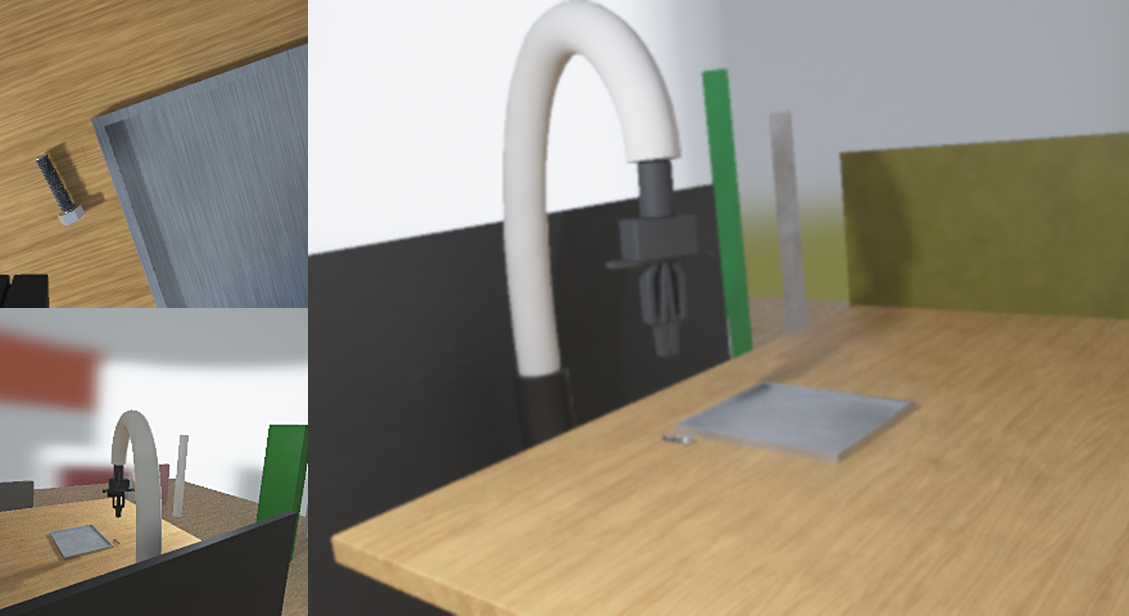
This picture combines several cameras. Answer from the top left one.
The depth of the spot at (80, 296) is 0.240 meters.
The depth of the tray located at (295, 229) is 0.244 meters.
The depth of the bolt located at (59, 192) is 0.217 meters.
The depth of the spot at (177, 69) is 0.222 meters.
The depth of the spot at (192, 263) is 0.241 meters.
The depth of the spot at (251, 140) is 0.231 meters.
